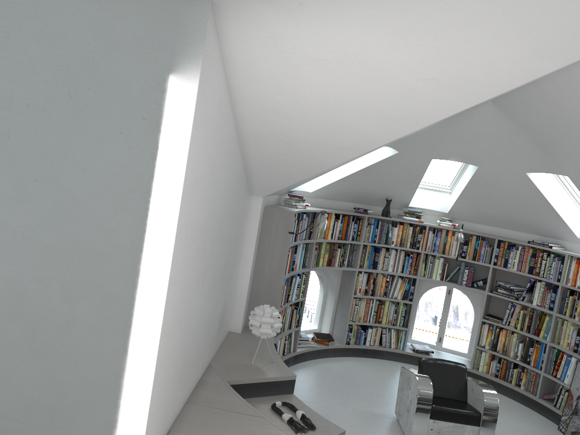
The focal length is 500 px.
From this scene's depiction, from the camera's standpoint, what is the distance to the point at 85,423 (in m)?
2.76

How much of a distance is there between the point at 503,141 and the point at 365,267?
258 cm

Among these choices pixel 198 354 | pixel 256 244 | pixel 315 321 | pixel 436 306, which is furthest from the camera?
pixel 436 306

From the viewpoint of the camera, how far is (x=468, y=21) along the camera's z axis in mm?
2401

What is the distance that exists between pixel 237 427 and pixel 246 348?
1.51 meters

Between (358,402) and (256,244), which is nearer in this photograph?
(256,244)

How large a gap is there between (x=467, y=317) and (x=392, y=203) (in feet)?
88.0

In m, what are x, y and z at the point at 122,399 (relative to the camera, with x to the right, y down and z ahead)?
(-0.92, 1.07, 2.74)

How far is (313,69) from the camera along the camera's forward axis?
118 inches

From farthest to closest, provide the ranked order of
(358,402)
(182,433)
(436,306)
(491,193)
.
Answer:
(436,306)
(491,193)
(358,402)
(182,433)

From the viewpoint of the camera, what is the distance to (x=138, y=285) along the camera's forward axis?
2698mm

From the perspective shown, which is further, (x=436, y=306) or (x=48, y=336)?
(x=436, y=306)

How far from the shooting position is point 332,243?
6.82 metres

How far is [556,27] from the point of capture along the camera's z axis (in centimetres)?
234

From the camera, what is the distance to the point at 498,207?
6.77 metres

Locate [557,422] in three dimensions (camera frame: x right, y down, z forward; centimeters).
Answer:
(322, 265, 606)

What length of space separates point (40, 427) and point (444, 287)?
101ft

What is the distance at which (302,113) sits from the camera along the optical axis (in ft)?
11.5

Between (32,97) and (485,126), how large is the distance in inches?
181

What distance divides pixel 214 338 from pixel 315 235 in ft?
7.55

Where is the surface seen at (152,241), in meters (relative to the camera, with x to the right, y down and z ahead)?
(-0.74, 0.21, 2.68)

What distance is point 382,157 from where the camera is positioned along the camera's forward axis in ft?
20.0
